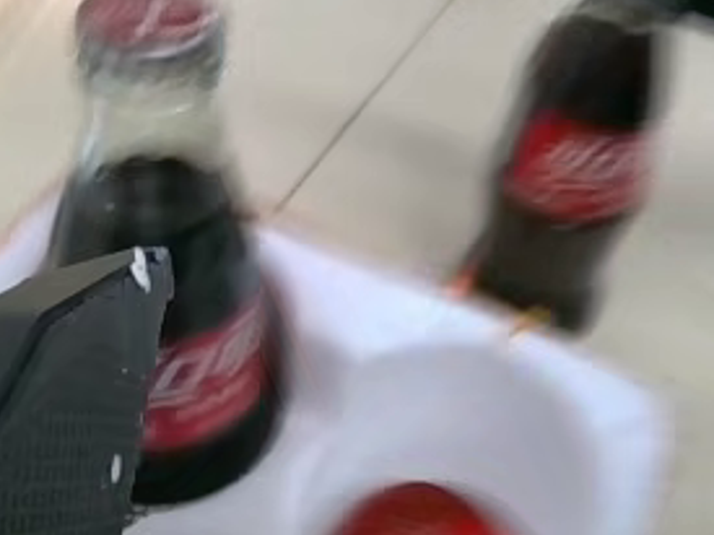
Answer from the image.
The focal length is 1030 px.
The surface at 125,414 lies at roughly 9.2 centimeters from the camera.
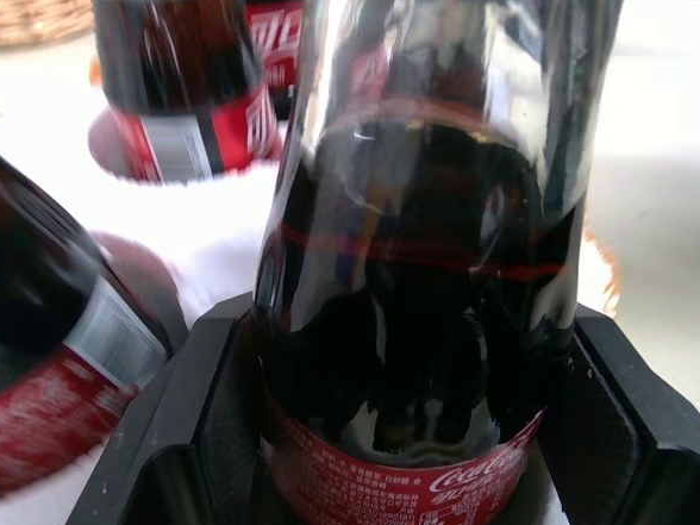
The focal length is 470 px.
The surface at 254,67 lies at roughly 13.4 centimeters from the camera.
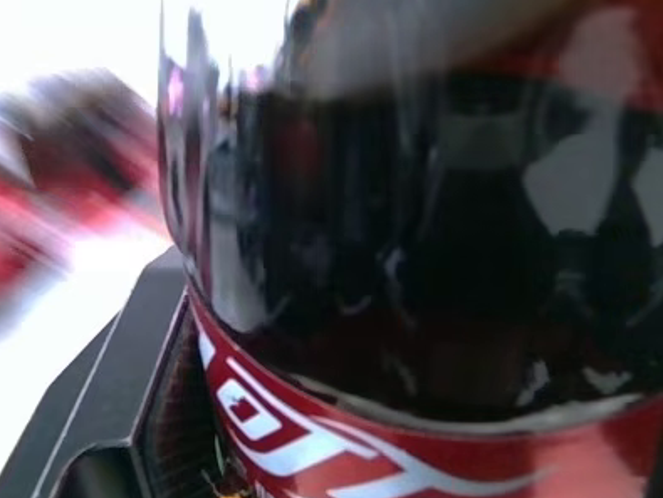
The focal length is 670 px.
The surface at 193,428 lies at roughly 6.9 centimeters from the camera.
